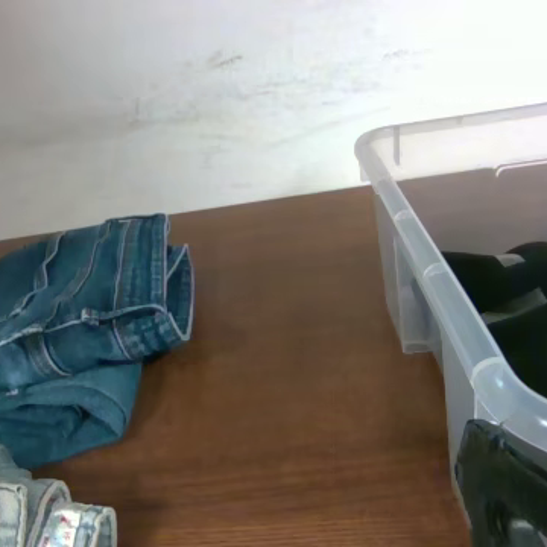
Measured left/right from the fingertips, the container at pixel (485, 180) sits 18.8cm to the right.
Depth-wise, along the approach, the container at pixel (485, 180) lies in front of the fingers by 27.3cm.
